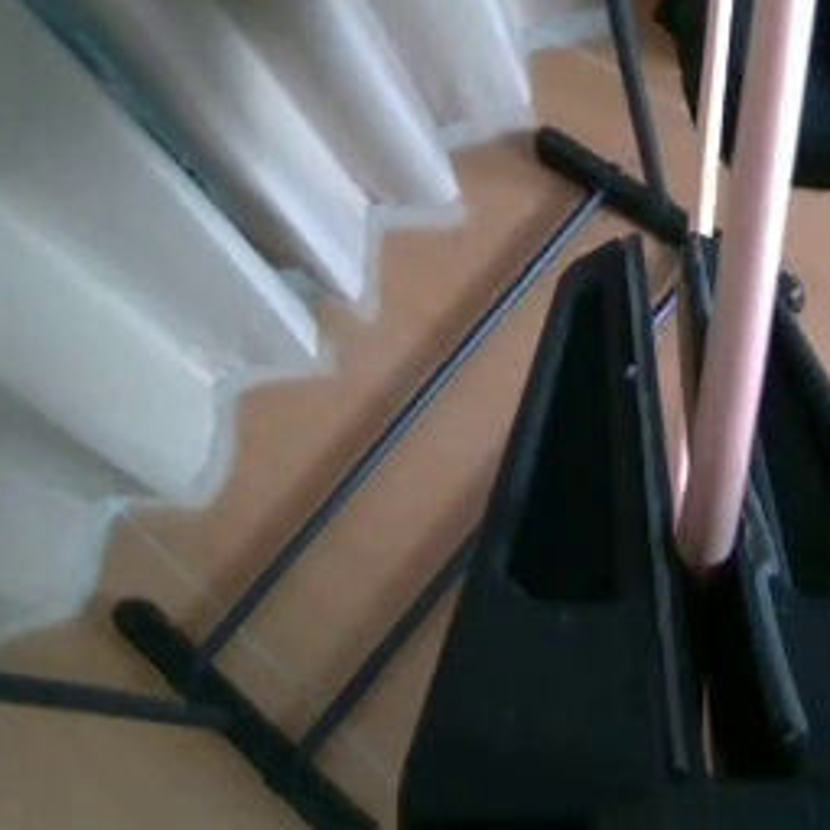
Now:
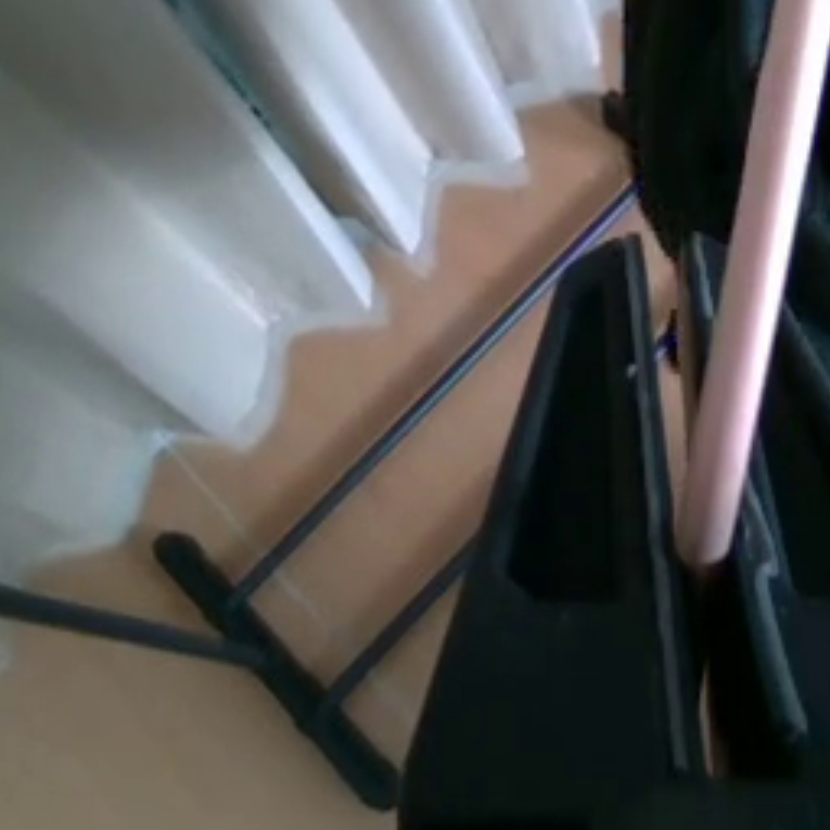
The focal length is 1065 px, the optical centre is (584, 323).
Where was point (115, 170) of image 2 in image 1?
[52, 241]
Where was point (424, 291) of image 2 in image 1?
[371, 336]
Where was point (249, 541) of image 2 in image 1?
[209, 601]
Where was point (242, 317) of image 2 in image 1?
[188, 375]
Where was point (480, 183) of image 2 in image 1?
[418, 227]
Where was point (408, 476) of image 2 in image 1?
[366, 523]
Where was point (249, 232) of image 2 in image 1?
[189, 291]
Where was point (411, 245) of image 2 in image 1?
[355, 292]
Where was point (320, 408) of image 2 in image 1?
[274, 461]
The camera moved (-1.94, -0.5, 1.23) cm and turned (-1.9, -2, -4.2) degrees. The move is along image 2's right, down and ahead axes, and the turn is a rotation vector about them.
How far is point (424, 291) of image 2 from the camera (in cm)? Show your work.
Same point in image 1: (371, 336)
Lens distortion: small
With the camera's turn undone = (371, 336) rotated by (1.9, 2, 4.2) degrees = (410, 287)
Disparity in x = 410 − 424 = -14 px
Pixels from centre = 410 − 584 = -174 px
Depth = (focal length × move right − pixels from centre × move ahead) ÷ disparity = (1065 × (-1.94) − (-174) × 1.23) ÷ (-14) = (-2066.1 − (-214.02)) ÷ (-14) = -1852.08 ÷ (-14) = 132.3 cm
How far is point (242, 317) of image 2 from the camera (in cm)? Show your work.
Same point in image 1: (188, 375)
Lens distortion: small
With the camera's turn undone = (188, 375) rotated by (1.9, 2, 4.2) degrees = (229, 312)
Disparity in x = 229 − 242 = -13 px
Pixels from centre = 229 − 584 = -355 px
Depth = (focal length × move right − pixels from centre × move ahead) ÷ disparity = (1065 × (-1.94) − (-355) × 1.23) ÷ (-13) = (-2066.1 − (-436.65)) ÷ (-13) = -1629.45 ÷ (-13) = 125.3 cm
